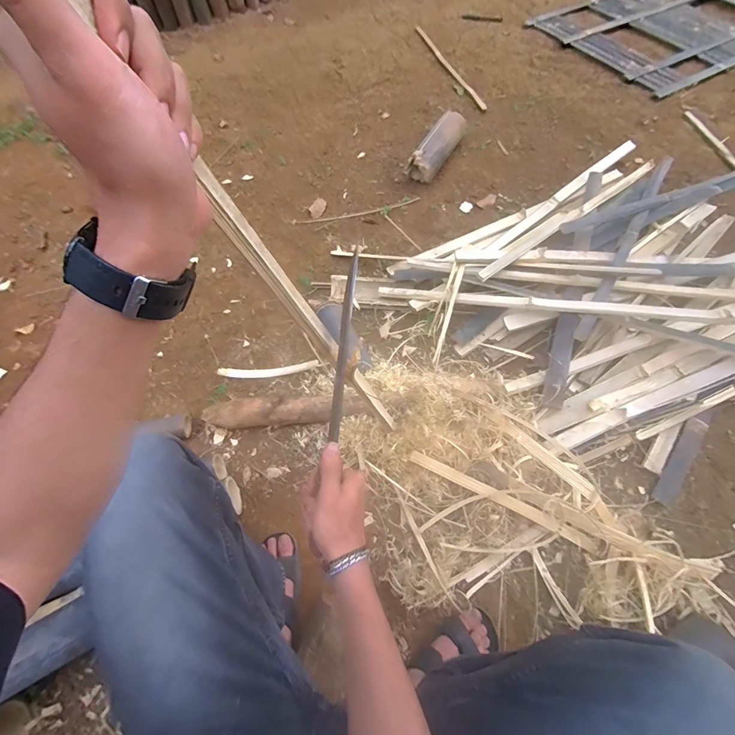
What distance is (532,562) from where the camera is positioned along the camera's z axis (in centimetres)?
71.0

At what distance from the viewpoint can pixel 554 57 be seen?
168.1cm

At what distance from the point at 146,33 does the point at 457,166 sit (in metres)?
1.402

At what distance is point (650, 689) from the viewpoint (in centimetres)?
31.3

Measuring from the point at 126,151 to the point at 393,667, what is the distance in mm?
414

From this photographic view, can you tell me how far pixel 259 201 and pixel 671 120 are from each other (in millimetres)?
1674

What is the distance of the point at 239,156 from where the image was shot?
56.49 inches

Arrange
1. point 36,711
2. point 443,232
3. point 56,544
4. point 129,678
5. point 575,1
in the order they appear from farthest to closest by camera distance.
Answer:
point 575,1 → point 443,232 → point 36,711 → point 129,678 → point 56,544

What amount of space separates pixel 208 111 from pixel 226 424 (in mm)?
1329

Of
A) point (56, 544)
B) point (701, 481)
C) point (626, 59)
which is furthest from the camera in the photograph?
point (626, 59)

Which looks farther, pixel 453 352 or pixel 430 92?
pixel 430 92

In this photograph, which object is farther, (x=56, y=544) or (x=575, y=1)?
(x=575, y=1)

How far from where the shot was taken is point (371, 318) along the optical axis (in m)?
1.028

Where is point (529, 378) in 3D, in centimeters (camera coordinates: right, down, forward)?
(38.8, 2.7, 85.5)

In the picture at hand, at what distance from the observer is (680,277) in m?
0.963

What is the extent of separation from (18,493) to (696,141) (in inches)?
82.15

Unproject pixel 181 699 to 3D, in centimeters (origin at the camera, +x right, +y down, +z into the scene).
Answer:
(-19.5, 34.8, 37.2)

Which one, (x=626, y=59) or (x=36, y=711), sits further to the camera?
(x=626, y=59)

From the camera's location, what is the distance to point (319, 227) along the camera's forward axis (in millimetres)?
1213

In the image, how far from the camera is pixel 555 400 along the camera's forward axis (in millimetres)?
804

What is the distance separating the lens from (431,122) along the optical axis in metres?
1.434

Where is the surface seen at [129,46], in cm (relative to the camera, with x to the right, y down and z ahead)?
(-10.5, -14.1, 15.7)

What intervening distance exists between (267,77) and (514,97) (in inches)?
46.65
